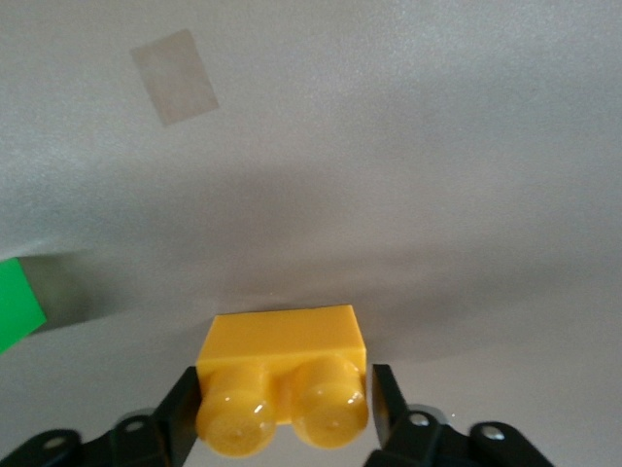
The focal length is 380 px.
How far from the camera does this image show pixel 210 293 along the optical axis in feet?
0.542

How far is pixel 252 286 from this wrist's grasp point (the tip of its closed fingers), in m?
0.044

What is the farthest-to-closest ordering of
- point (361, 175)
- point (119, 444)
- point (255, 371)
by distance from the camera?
point (361, 175) > point (255, 371) > point (119, 444)

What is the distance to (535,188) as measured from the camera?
16.3 cm

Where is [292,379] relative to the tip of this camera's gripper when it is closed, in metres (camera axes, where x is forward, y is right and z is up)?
(-0.028, 0.002, 0.011)

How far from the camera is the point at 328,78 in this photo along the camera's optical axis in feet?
0.479

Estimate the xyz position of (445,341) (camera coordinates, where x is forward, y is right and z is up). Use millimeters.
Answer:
(179, 63, -49)

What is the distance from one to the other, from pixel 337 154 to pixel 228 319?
0.084m

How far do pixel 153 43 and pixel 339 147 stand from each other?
8.0 cm

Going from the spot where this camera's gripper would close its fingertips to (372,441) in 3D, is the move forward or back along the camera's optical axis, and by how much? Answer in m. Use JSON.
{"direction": "forward", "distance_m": 0.026}

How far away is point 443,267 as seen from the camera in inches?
6.66

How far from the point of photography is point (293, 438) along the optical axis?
7.34 inches

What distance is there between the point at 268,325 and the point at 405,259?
0.217 ft

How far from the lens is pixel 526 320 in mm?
179

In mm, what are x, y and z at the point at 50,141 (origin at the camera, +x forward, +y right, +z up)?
(145, -103, 37)

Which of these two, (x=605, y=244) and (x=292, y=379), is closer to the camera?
(x=292, y=379)

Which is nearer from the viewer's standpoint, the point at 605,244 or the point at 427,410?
the point at 427,410

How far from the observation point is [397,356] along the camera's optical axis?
17.9 centimetres

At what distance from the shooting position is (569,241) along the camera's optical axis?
17.1 cm

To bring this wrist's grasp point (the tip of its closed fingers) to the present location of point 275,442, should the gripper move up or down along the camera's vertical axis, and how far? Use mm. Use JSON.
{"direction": "down", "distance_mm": 39}

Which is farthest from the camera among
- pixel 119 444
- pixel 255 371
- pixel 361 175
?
pixel 361 175

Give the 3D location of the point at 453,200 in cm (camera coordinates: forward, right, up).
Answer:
(16.2, 6.0, 1.6)

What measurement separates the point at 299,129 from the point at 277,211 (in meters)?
0.034

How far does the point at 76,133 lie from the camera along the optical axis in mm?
145

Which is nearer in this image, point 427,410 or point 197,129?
point 427,410

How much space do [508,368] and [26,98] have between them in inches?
9.44

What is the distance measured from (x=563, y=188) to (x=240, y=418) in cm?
16.1
